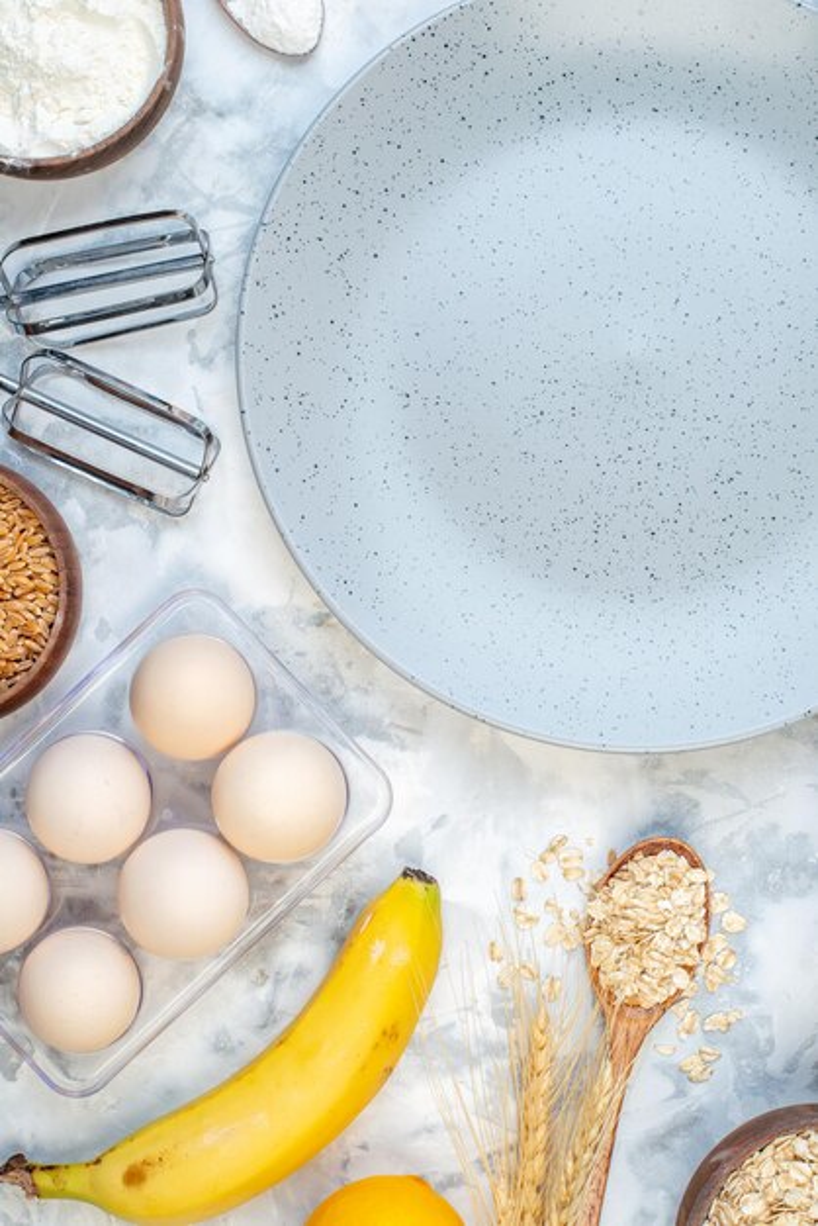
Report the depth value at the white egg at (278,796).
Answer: Estimated at 76 cm.
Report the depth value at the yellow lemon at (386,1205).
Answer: Estimated at 77 cm.
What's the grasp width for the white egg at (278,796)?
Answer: It measures about 4 cm.
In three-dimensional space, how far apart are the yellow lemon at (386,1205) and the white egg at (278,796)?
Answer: 14 cm
